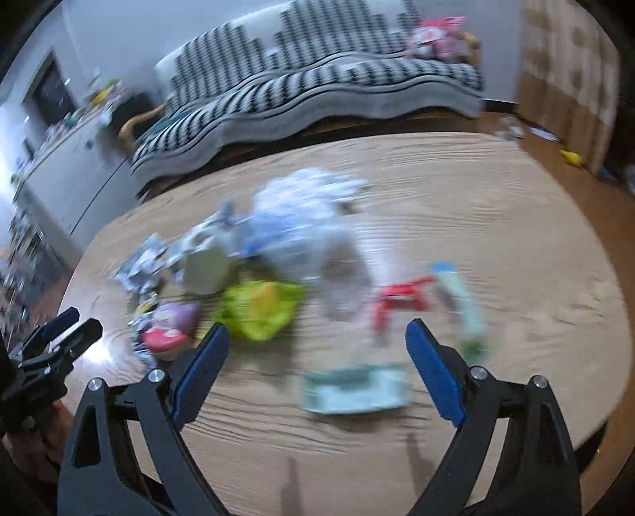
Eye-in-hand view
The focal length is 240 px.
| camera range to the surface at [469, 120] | 75.2 cm |
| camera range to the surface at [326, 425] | 16.9 cm |
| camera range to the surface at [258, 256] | 24.8 cm |
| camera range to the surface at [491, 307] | 18.9 cm |
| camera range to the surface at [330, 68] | 76.2 cm |
